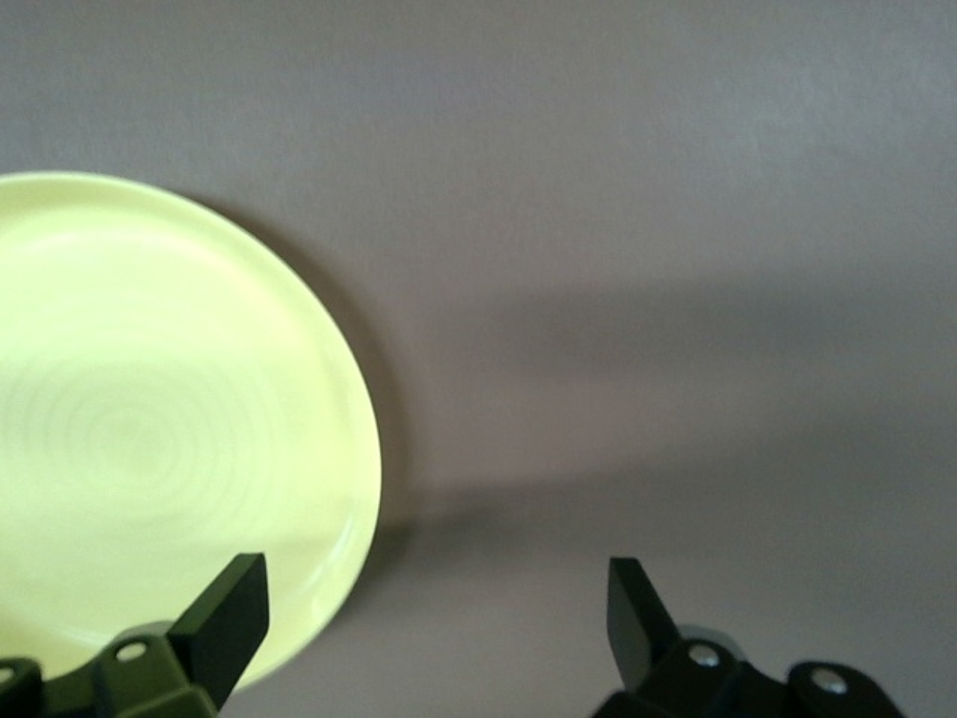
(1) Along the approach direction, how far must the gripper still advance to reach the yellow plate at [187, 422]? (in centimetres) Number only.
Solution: 4.3
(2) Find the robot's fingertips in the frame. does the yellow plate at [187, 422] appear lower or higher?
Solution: higher
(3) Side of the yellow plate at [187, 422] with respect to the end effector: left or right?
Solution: left
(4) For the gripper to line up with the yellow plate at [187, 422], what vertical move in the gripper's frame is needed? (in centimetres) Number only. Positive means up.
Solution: +3.4
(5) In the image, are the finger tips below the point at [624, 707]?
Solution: no
